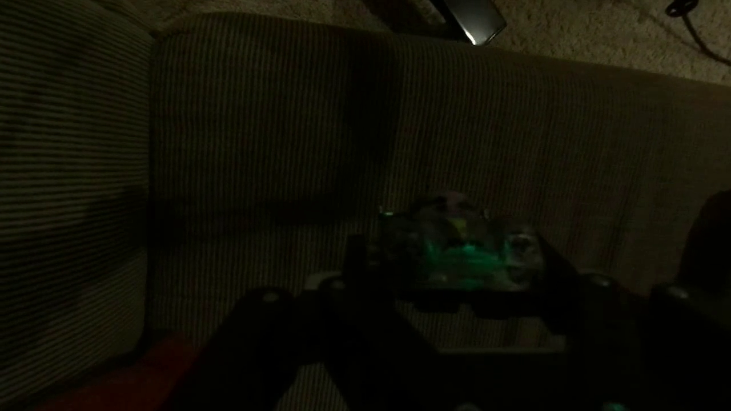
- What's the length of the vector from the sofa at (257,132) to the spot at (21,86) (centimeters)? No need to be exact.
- My estimate is 18 centimeters.
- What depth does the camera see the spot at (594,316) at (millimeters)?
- Somewhere near 99 millimeters.
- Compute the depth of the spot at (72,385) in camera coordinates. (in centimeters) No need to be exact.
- It's roughly 32 centimeters from the lens.
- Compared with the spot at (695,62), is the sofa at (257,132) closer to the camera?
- yes
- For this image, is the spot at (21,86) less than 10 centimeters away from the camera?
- no
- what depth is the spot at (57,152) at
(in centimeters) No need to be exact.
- Its depth is about 29 centimeters.
